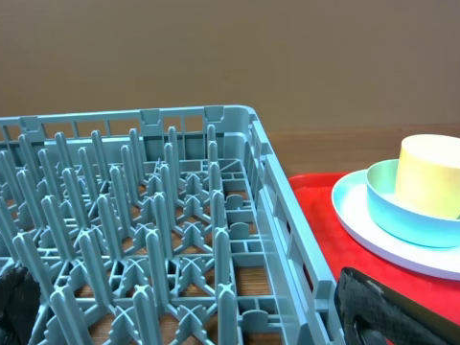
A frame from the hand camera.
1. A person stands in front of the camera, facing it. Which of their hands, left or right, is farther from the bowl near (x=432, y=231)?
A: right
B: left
A
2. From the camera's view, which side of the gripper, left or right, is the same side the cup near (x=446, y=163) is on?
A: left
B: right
B
